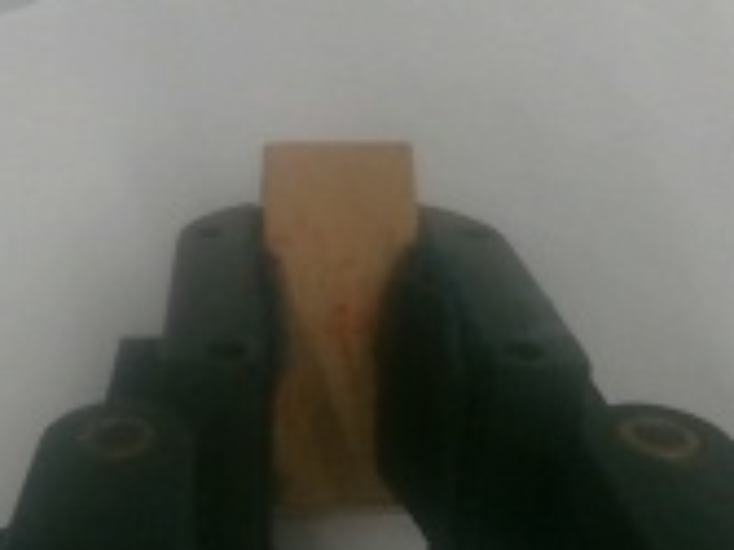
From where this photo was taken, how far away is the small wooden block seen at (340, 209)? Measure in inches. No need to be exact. 4 inches.
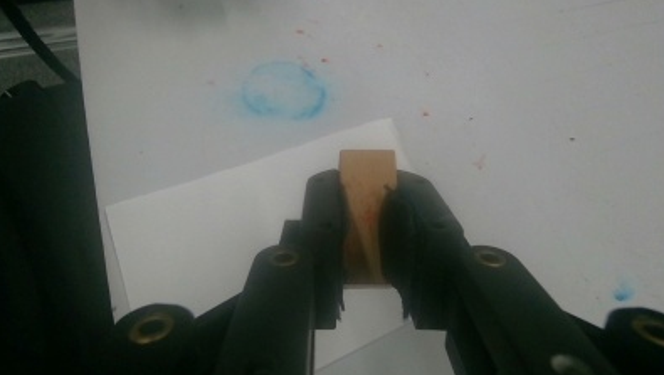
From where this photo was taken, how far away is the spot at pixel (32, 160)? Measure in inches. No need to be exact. 7 inches.
